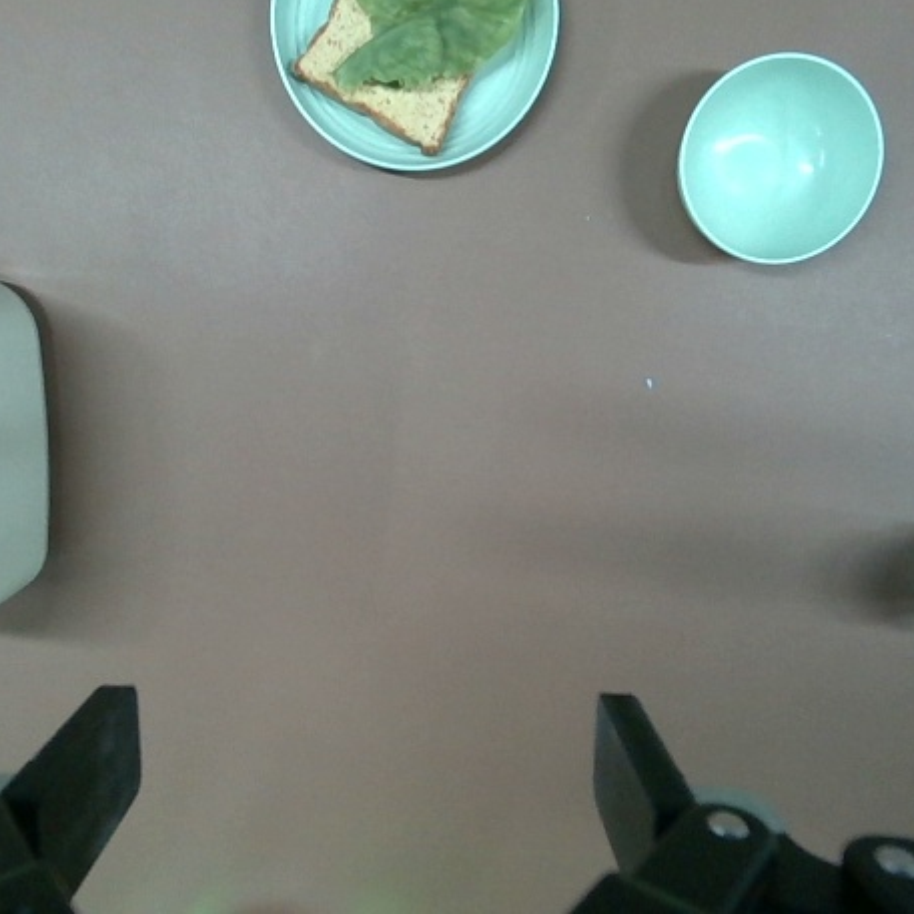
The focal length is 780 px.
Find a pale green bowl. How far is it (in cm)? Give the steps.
Pixel: (782, 141)
Endpoints: (711, 88), (850, 227)
Apparent span = sqrt((850 - 711)**2 + (227 - 88)**2) = 197 px
Actual span ~ 13.4 cm
Depth = focal length * actual span / apparent span = 780 * 13.4 / 197 = 53.1 cm
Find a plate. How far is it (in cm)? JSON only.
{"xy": [502, 93], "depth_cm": 55.1}
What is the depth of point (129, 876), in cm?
69.2
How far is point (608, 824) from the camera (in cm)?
13.9
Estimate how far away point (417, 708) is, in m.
0.653
